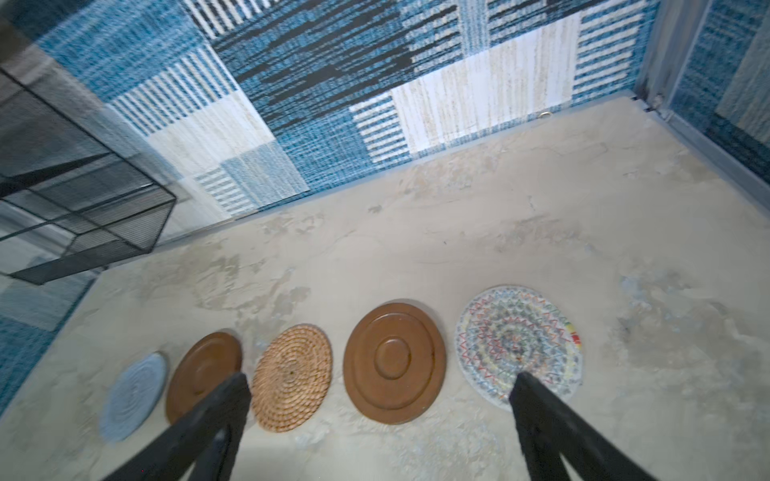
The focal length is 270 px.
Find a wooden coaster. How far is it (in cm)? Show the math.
Position in the image: (394, 364)
Endpoints: (343, 363), (445, 363)
Size in the image = 445 − 343 = 102 px
Real size ≈ 10.8 cm
Depth = focal length × real size / size in the image = 270 × 10.8 / 102 = 28.6 cm
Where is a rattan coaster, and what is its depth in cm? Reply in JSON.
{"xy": [292, 376], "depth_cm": 31.2}
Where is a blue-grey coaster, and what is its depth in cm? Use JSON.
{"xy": [137, 388], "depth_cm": 39.0}
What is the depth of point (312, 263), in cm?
41.0
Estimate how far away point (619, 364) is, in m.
0.218
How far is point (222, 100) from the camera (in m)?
0.423
